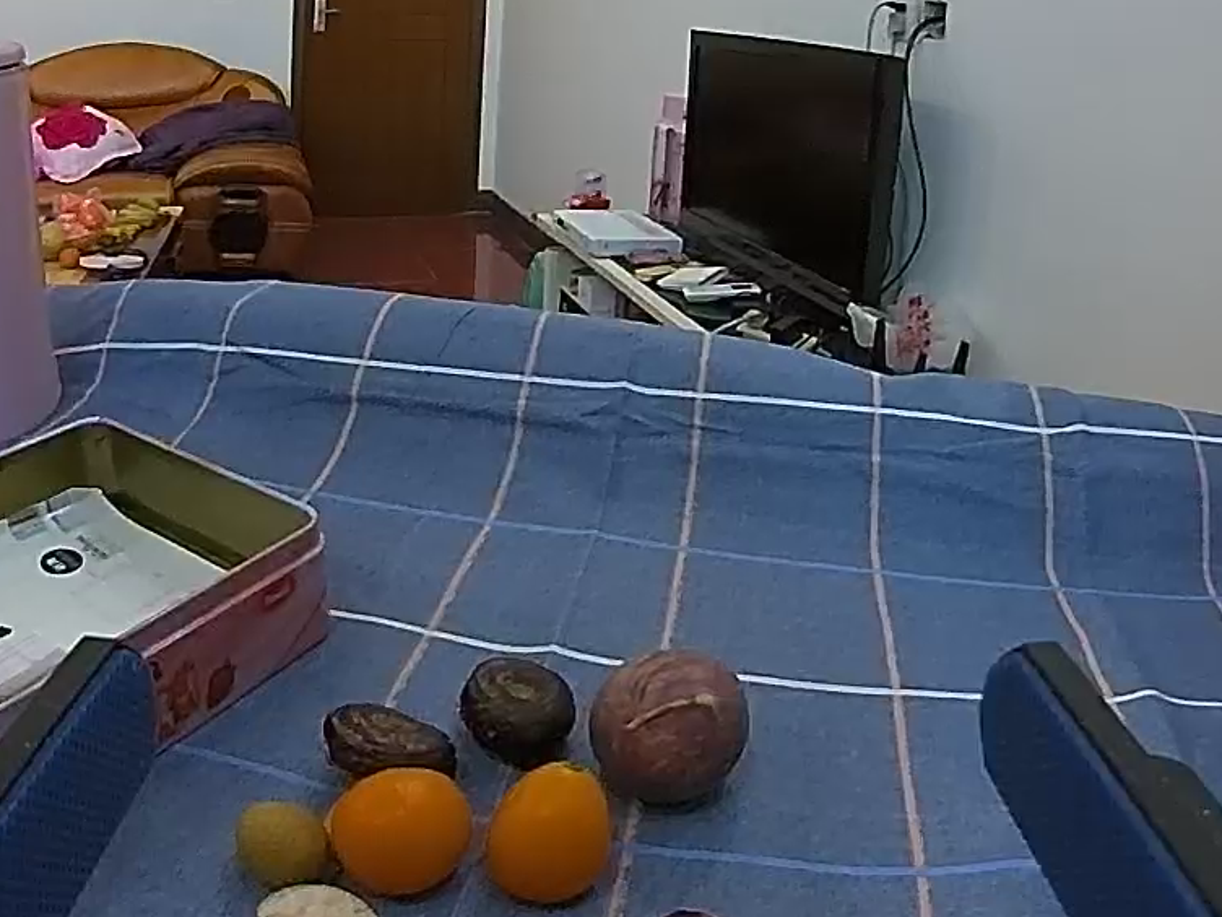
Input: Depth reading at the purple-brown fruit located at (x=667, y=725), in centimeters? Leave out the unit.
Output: 27.4
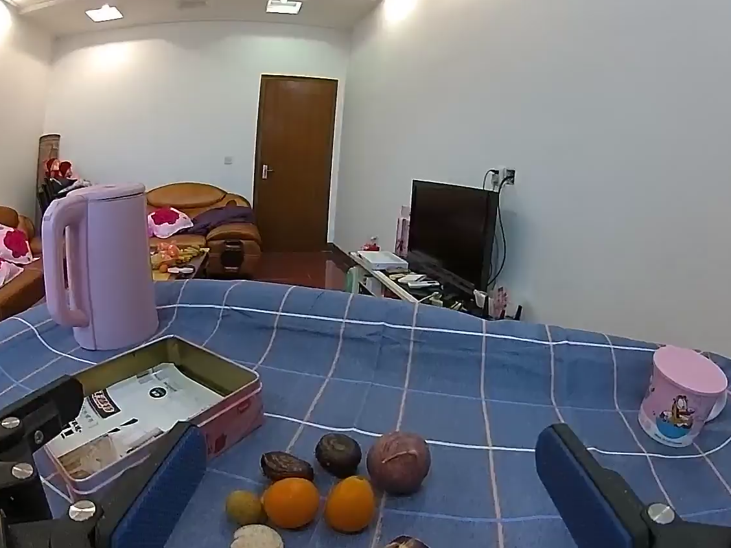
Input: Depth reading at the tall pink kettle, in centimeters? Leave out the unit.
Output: 40.6
